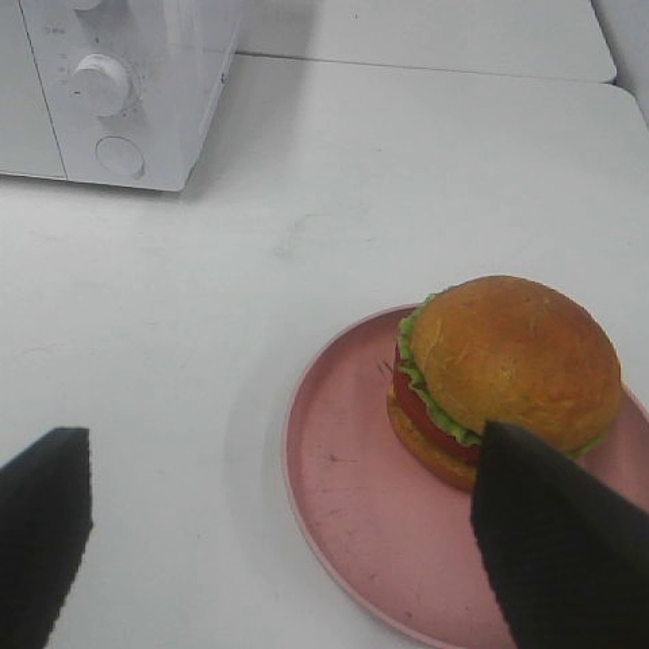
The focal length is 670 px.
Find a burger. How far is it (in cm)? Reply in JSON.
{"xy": [506, 373], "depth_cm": 32.3}
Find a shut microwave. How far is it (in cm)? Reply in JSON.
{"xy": [123, 122], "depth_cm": 48.3}
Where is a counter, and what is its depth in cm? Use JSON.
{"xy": [123, 340], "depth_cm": 45.1}
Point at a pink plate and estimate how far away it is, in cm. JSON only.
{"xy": [352, 500], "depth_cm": 37.6}
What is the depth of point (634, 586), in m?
0.073
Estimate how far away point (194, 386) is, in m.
0.428
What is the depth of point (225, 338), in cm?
45.3
